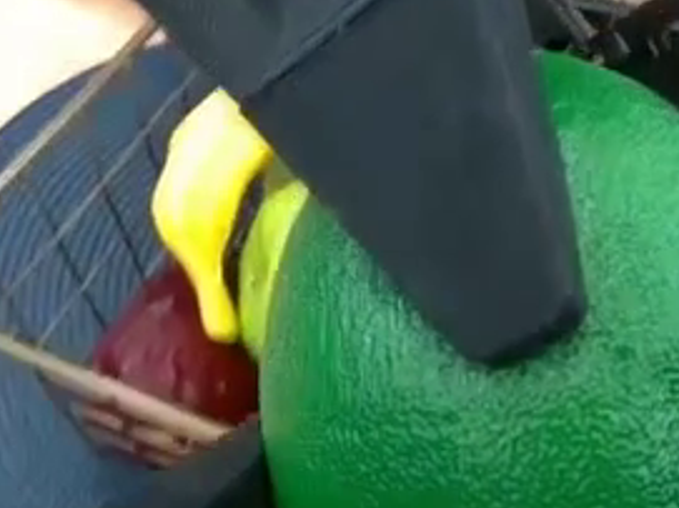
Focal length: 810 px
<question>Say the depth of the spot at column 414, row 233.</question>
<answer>7.8 centimeters</answer>
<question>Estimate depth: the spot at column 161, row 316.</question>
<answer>29.9 centimeters</answer>
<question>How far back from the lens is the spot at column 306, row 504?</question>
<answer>8.4 centimeters</answer>
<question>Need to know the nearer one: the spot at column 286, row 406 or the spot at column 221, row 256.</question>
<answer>the spot at column 286, row 406</answer>
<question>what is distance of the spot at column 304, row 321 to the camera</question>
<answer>8.6 centimeters</answer>
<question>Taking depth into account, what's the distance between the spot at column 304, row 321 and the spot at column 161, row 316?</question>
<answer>22.1 centimeters</answer>
